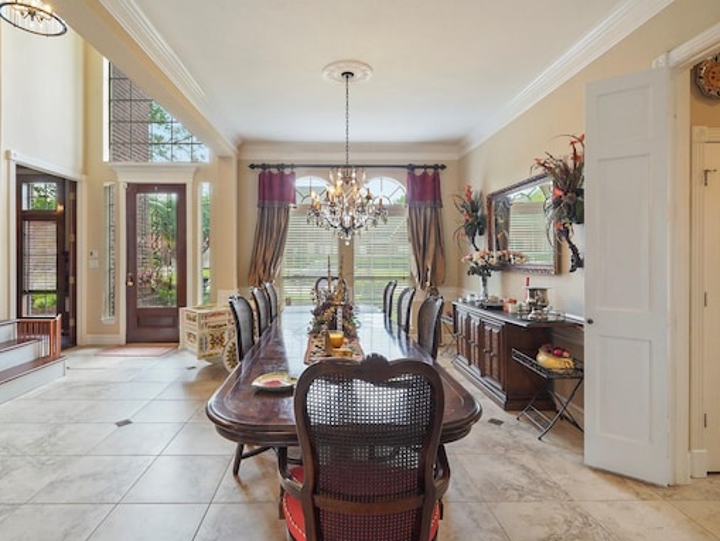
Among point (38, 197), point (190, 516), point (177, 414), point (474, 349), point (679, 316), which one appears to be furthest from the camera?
point (38, 197)

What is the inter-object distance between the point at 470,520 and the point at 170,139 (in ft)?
20.2

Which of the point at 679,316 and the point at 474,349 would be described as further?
the point at 474,349

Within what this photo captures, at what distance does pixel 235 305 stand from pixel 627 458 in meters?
2.66

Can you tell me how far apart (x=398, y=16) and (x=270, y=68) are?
1.30 m

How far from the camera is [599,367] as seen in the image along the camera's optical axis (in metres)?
2.55

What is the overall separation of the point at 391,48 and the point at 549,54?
1.34 m

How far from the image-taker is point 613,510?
2140 millimetres

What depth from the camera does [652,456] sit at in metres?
2.39

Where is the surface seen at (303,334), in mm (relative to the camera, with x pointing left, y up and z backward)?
(437, -486, -2912)

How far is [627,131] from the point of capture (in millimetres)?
2407

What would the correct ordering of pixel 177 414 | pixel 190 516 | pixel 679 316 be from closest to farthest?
pixel 190 516, pixel 679 316, pixel 177 414

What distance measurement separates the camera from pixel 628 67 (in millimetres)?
2706

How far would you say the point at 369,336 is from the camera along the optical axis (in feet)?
9.27

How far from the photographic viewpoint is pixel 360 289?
608 centimetres

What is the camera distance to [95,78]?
5.69 metres

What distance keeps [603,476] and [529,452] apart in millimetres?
431

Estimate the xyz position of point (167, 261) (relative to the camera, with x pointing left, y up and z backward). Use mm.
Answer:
(2996, 145, -5826)

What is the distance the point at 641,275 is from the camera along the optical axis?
2.39 m

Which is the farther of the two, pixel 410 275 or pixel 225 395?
pixel 410 275

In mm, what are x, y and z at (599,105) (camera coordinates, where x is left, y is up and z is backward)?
(-1495, 1038, -2484)

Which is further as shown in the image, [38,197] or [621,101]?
[38,197]

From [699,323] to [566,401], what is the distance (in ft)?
3.47
